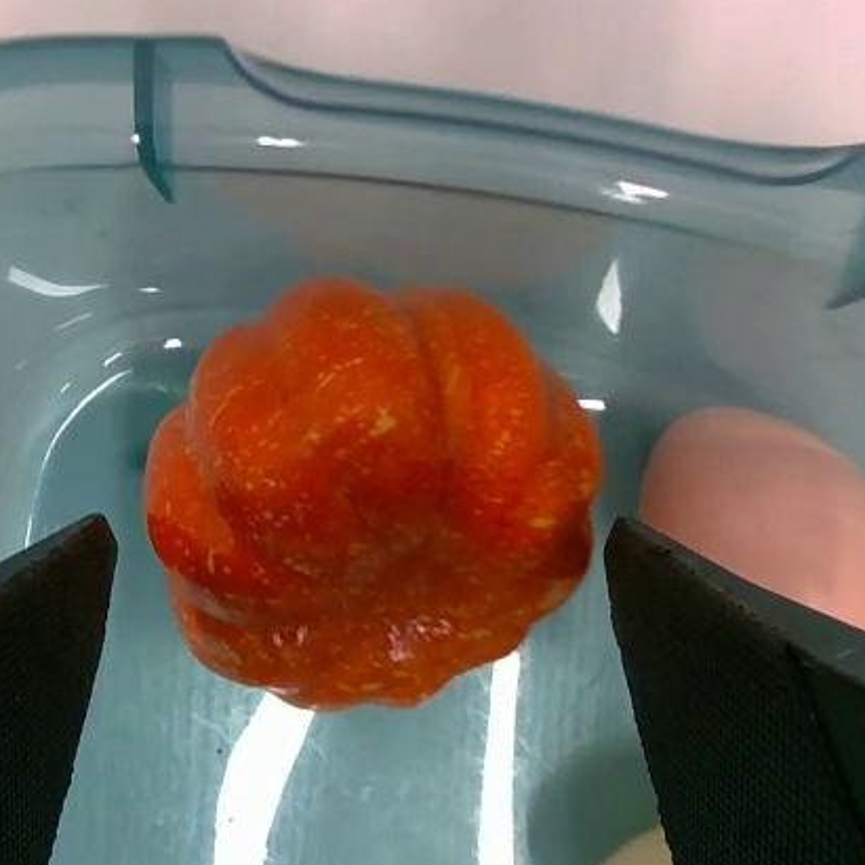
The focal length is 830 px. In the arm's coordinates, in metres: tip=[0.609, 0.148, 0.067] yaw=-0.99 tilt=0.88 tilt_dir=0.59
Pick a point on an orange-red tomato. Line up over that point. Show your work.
Orange-red tomato: pixel (375, 520)
Going straight down, the gripper lands at: (352, 571)
Gap right in the image ≈ 0.004 m
Gap up in the image ≈ 0.010 m
Image right, in the arm's axes = (cos(yaw), sin(yaw)) = (cos(-0.99), sin(-0.99)) = (0.549, -0.836)
Image up, in the arm's axes = (-sin(yaw), cos(yaw)) = (0.836, 0.549)
Move = gap right × image right + gap up × image up = 0.004 × (0.549, -0.836) + 0.010 × (0.836, 0.549) = (0.011, 0.002) m
Target = tip + move = (0.609, 0.148) + (0.011, 0.002) = (0.620, 0.150) m
Distance to move = √(0.011² + 0.002²) = 0.011 m
Lined up before moving (within 0.02 m)? 0.011 < 0.02, so yes
